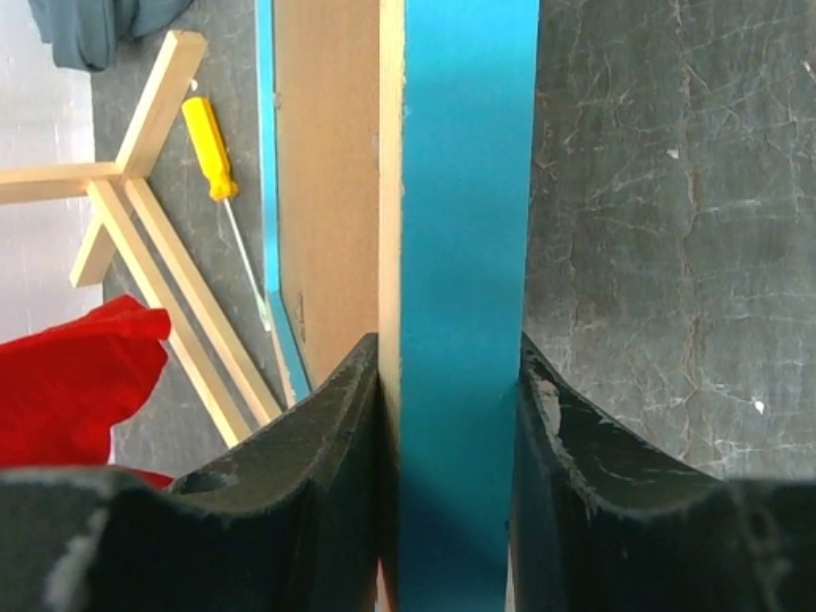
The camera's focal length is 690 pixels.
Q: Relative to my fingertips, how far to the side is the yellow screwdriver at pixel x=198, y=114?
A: Should be 16.2 centimeters to the left.
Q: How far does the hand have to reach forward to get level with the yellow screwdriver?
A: Roughly 27.5 centimeters ahead of the tips.
